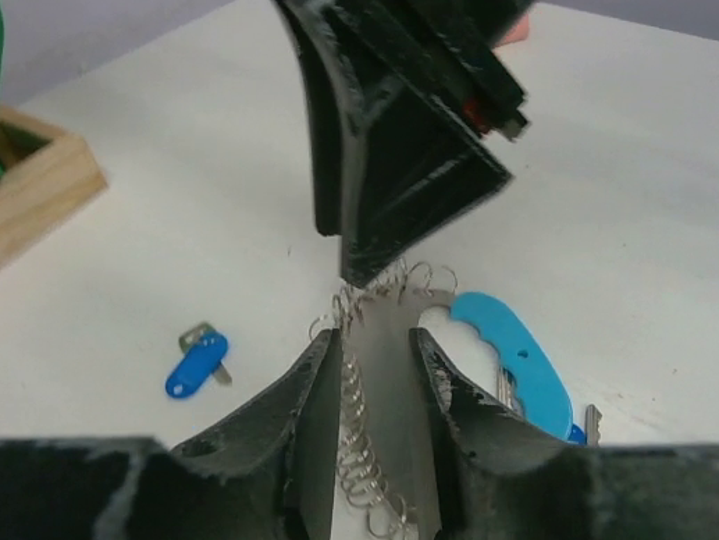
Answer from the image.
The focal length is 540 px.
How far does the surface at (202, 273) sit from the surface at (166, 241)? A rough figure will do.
5 cm

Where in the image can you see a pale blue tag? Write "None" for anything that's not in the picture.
(519, 354)

